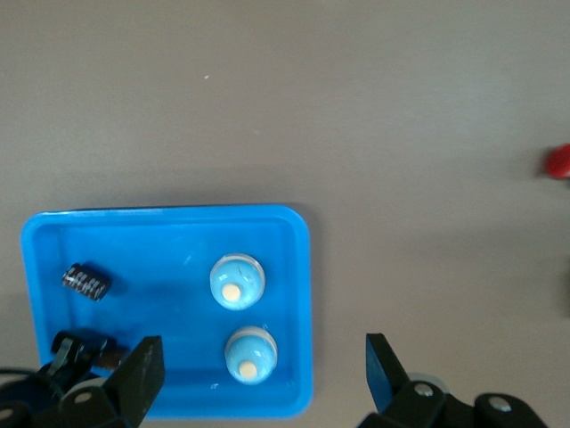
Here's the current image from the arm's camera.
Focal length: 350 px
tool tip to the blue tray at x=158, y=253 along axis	9.9 inches
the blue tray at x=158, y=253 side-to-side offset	left: 5.6 inches
